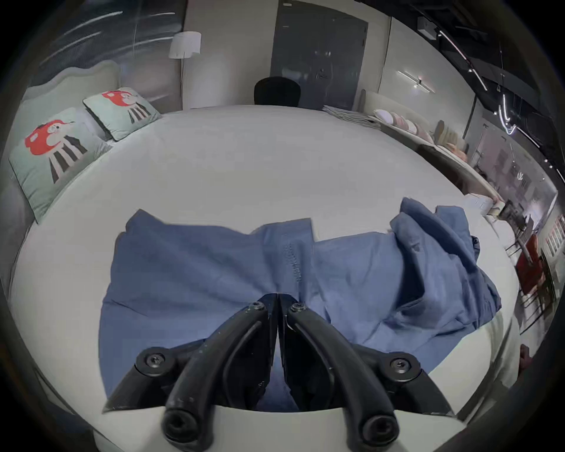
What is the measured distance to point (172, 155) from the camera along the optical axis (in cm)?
28.5

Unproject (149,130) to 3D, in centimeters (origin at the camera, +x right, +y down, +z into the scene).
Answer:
(-57.7, -41.2, 49.3)

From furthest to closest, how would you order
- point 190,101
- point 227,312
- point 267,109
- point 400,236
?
point 190,101
point 267,109
point 400,236
point 227,312

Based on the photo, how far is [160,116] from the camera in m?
0.703

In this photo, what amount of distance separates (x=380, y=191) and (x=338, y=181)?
81 millimetres

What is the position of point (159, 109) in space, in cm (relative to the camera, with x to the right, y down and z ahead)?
(-148.1, -139.7, 131.3)

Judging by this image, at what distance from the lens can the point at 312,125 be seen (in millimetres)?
563

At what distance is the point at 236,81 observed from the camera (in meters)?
1.763

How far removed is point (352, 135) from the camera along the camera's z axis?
1.799ft

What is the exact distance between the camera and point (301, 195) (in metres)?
0.217

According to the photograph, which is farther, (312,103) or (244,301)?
(312,103)

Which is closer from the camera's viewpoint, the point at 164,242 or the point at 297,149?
the point at 164,242

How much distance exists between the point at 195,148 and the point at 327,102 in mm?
2811

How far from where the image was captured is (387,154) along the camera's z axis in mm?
452

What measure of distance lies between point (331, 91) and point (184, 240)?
303.6cm

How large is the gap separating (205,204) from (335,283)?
167 mm

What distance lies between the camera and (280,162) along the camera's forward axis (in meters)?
0.279

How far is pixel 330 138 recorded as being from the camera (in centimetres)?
44.5

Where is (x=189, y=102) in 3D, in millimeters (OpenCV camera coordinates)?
(-1405, -1837, 1794)

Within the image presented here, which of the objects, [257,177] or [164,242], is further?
[257,177]

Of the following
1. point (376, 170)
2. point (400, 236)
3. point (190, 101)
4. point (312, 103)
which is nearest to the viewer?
point (400, 236)

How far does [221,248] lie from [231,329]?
0.304ft

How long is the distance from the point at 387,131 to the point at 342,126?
1.766 m
